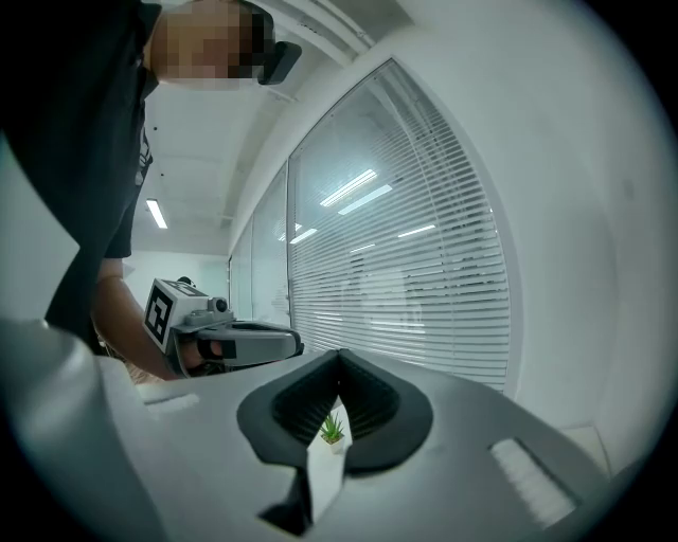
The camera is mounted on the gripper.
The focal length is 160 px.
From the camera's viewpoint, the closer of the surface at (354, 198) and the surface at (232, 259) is the surface at (354, 198).
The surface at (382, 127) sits 0.6 metres from the camera.
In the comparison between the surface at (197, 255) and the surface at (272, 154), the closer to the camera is the surface at (272, 154).
